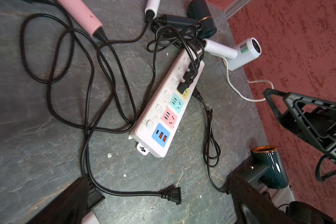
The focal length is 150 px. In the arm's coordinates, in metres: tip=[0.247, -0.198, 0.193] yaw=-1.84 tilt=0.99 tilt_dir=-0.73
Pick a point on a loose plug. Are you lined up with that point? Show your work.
Loose plug: at (173, 193)
Going straight down, the gripper lands at: (96, 170)
Gap right in the picture: about 0.147 m
Gap up in the picture: about -0.044 m
Picture right, in the arm's axes = (cos(yaw), sin(yaw)) = (cos(-1.84), sin(-1.84)) = (-0.266, -0.964)
Picture up, in the arm's axes = (-sin(yaw), cos(yaw)) = (0.964, -0.266)
Move = gap right * picture right + gap up * picture up = 0.147 * (-0.266, -0.964) + (-0.044) * (0.964, -0.266) = (-0.082, -0.130) m
New position = tip + move = (0.247, -0.198) + (-0.082, -0.130) = (0.165, -0.328) m
Distance to move = sqrt((-0.082)^2 + (-0.130)^2) = 0.154 m
Lined up (within 0.02 m)? 0.154 >= 0.02, so no
